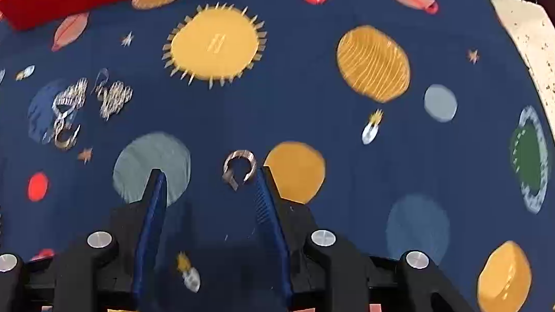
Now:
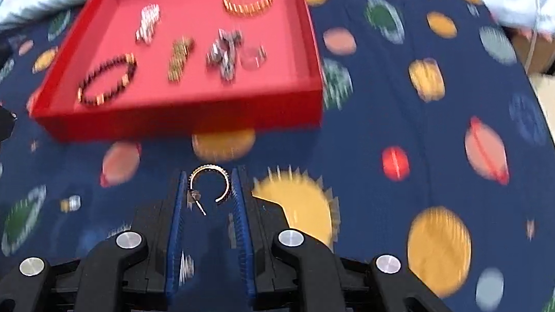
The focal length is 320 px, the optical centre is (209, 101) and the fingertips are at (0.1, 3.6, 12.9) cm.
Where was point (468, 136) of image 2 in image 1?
out of view
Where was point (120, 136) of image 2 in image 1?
[71, 12]
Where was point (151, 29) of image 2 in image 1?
out of view
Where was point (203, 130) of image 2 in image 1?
out of view
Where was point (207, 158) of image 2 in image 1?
[144, 9]
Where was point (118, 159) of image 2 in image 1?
[69, 28]
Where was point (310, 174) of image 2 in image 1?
[236, 6]
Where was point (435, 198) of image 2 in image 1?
[360, 20]
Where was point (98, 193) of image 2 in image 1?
[49, 59]
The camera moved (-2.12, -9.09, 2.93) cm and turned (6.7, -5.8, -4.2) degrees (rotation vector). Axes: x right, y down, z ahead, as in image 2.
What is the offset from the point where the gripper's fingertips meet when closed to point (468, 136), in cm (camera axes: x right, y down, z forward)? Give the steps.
In image 1: out of view, so can't triangulate
Depth ≈ 18.5 cm
Right of the camera ≈ 19.9 cm
Down from the camera ≈ 2.7 cm
From the fingertips = (right, down, depth) - fingertips = (19.9, 2.7, 18.5) - (0.1, 3.6, 12.9) = (19.8, -0.9, 5.6) cm
Between the fingers? no
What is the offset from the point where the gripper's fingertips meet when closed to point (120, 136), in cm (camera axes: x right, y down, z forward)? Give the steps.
In image 1: (71, 12)
Lens distortion: too large to triangulate
Depth ≈ 26.1 cm
Right of the camera ≈ -7.5 cm
Down from the camera ≈ 3.0 cm
From the fingertips = (right, down, depth) - fingertips = (-7.5, 3.0, 26.1) - (0.1, 3.6, 12.9) = (-7.6, -0.6, 13.2) cm
Between the fingers? no
